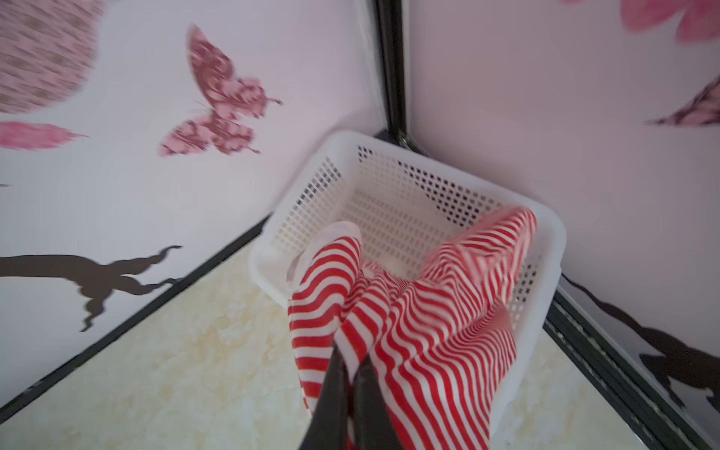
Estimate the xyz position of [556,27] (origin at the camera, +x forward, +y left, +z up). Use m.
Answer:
(0.218, -0.178, 0.152)

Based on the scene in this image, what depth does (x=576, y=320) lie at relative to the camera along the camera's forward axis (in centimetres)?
36.4

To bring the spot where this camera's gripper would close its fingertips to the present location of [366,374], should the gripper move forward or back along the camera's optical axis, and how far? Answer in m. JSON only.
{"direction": "back", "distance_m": 0.018}

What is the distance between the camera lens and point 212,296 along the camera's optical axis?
0.481 m

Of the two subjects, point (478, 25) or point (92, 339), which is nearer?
point (478, 25)

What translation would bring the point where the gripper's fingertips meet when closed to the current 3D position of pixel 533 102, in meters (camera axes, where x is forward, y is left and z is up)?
(0.182, -0.201, 0.165)

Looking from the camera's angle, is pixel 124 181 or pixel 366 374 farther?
pixel 124 181

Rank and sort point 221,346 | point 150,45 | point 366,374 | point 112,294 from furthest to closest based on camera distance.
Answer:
point 112,294, point 221,346, point 150,45, point 366,374

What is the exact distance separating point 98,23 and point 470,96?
0.430m

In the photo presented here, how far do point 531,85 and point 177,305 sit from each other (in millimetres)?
647

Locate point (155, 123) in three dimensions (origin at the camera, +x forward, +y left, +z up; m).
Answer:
(0.335, 0.260, 0.113)

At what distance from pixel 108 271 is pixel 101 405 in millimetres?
229

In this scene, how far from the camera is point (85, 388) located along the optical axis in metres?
0.471

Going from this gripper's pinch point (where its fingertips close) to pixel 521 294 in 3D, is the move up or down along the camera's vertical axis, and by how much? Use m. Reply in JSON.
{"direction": "down", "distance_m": 0.039}

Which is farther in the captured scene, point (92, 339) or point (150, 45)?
point (92, 339)

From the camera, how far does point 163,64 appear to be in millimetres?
298

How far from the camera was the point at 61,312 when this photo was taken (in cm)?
44.6

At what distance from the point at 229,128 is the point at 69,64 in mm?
170

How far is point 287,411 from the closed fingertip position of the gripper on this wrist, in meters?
0.380

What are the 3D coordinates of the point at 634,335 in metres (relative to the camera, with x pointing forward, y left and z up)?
(0.326, -0.367, -0.146)

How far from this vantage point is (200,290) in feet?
1.611

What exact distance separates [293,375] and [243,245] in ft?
0.835

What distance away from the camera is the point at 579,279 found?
1.174ft

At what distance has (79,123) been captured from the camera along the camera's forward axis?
0.956ft

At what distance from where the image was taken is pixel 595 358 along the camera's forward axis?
33.8 cm

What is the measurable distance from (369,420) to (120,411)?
621mm

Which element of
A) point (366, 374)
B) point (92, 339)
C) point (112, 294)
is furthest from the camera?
point (92, 339)
